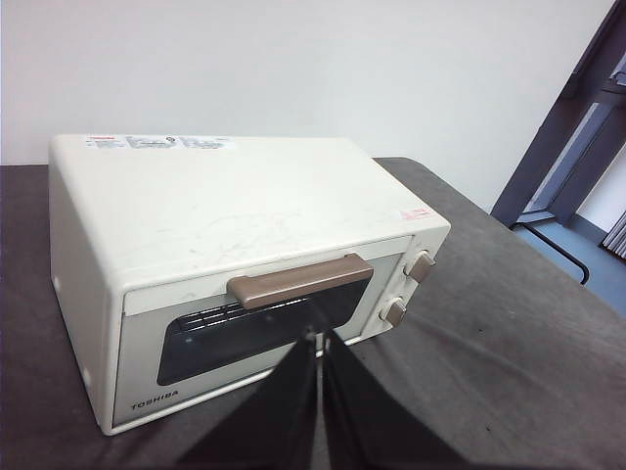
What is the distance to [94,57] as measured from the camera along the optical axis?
0.65 m

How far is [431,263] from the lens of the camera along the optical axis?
0.50m

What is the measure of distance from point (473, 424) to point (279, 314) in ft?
1.00

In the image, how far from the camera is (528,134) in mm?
1570

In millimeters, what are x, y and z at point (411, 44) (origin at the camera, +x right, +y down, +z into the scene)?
(204, -430, 1003)

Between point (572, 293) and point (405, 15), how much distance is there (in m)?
0.67

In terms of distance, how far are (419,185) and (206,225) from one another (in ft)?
2.71

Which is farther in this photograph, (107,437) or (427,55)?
(427,55)

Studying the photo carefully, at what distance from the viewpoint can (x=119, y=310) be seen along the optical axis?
0.970 ft

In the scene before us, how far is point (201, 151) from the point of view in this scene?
45.9cm

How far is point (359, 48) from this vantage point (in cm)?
92.7

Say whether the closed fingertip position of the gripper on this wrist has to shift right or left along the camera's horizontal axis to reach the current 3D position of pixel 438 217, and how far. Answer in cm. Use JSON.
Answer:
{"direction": "right", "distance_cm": 13.2}

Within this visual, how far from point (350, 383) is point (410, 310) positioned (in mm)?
623

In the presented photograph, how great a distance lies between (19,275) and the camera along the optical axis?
0.52 m

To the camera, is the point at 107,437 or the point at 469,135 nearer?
the point at 107,437

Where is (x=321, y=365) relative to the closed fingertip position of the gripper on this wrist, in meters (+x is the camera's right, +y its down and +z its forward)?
(0.000, 0.086, 0.273)

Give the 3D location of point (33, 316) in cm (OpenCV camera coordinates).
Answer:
(-31.1, 8.8, 48.4)

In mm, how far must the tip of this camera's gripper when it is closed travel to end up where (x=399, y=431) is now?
52

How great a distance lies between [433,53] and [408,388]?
81.7cm

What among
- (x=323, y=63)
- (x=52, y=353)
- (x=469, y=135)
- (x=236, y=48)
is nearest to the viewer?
(x=52, y=353)

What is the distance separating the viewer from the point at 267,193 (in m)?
0.43

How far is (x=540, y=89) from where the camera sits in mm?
1428

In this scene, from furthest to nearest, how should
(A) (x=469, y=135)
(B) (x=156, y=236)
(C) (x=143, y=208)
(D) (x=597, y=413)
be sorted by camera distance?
(A) (x=469, y=135)
(D) (x=597, y=413)
(C) (x=143, y=208)
(B) (x=156, y=236)

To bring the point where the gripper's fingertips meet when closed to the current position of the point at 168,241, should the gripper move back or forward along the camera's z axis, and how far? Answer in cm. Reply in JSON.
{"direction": "forward", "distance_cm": 20.6}

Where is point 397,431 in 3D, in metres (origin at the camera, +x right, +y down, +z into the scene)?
(0.013, 0.032, 0.073)

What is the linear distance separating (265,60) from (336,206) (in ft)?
1.58

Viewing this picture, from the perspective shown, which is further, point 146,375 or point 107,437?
point 107,437
